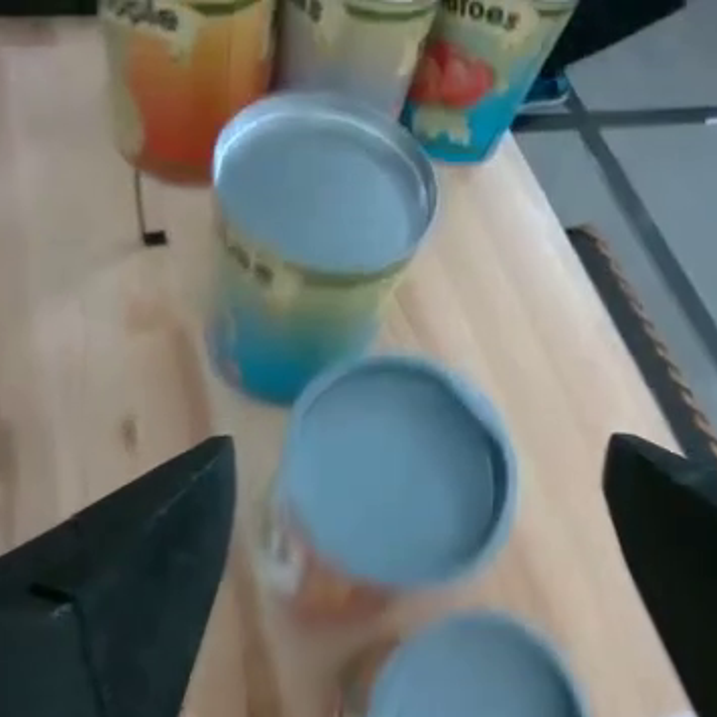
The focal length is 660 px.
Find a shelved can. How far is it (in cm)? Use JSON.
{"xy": [188, 47], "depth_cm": 23.5}
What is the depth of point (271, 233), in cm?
18.0
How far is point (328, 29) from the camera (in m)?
0.252
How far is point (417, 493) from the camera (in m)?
0.176
